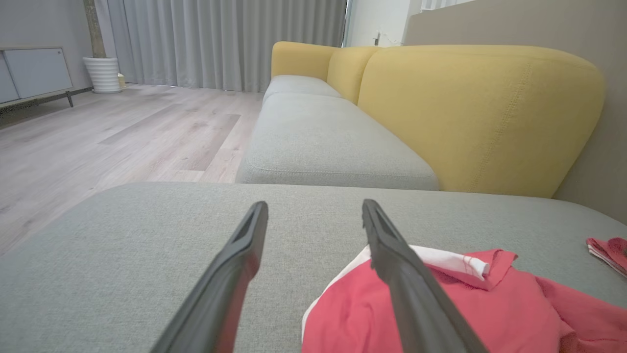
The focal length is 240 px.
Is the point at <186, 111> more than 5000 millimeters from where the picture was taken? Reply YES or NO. NO
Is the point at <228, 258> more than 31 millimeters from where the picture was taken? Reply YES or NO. YES
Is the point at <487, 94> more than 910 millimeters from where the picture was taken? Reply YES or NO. NO
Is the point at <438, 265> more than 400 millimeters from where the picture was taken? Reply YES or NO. NO
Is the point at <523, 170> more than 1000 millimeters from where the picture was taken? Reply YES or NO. NO
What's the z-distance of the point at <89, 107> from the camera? 82.7 inches
